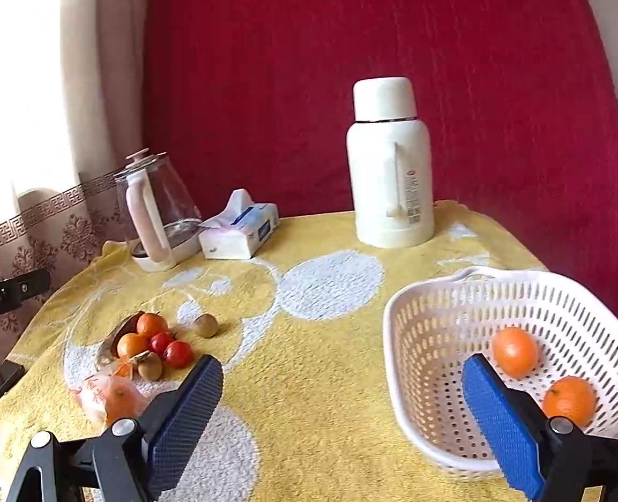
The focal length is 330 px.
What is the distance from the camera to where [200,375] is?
0.099m

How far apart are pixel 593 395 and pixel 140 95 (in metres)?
1.442

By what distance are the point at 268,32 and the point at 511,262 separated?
3.348ft

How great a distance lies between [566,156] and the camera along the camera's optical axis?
30.59 inches

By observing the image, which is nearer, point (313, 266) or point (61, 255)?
point (313, 266)

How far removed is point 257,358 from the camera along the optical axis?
300 mm

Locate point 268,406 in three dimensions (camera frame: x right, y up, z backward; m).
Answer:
(-0.035, -0.124, -0.243)

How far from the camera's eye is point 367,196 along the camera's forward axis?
0.458 meters

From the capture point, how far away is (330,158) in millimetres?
982

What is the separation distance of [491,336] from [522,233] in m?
0.819

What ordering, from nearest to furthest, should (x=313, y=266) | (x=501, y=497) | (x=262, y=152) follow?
1. (x=501, y=497)
2. (x=313, y=266)
3. (x=262, y=152)

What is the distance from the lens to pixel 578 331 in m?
0.181

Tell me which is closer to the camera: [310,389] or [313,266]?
[310,389]

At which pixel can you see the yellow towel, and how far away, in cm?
(321, 454), 19.4 cm

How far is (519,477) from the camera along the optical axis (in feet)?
0.182

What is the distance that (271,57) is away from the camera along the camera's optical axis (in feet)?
3.107

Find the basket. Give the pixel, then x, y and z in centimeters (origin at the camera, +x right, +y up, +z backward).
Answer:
(520, 294), at (17.1, -3.4, -22.7)

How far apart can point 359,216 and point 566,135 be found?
84.6 cm

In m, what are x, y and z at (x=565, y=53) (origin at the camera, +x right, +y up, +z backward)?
(0.831, 0.693, -0.701)
